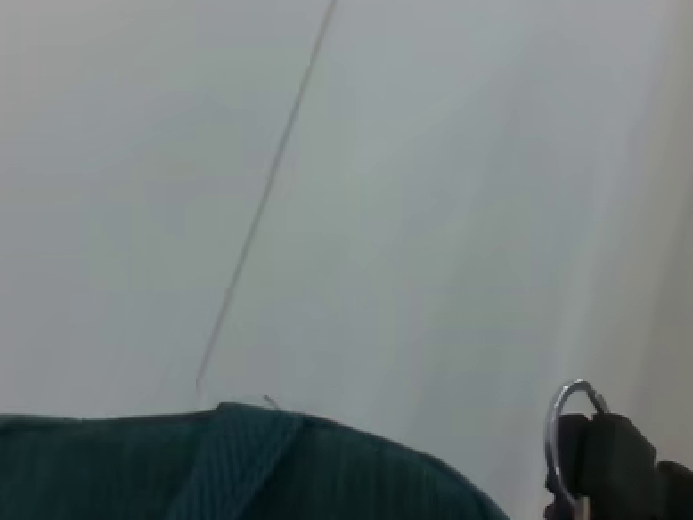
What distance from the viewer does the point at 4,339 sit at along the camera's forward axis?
0.498 meters

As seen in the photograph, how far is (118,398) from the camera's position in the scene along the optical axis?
1.880 ft

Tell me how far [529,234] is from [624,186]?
24.9cm

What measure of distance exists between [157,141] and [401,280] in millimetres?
305

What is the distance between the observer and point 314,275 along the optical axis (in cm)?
71.3

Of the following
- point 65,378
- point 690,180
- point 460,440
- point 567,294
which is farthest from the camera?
point 690,180

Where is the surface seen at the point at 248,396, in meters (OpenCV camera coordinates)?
(-0.061, 0.085, 0.675)

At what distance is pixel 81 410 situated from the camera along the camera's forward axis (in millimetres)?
551

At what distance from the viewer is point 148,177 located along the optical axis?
558 millimetres

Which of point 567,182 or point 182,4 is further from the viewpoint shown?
point 567,182

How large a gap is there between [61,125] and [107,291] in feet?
0.303

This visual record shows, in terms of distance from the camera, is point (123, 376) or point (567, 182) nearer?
point (123, 376)

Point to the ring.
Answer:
(572, 428)

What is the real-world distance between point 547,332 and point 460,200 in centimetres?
28.2

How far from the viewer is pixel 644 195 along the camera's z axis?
1286 millimetres

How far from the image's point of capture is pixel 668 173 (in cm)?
135.8

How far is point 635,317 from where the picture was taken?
1.360 meters

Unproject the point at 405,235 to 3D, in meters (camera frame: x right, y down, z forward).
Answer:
(0.044, -0.018, 0.809)
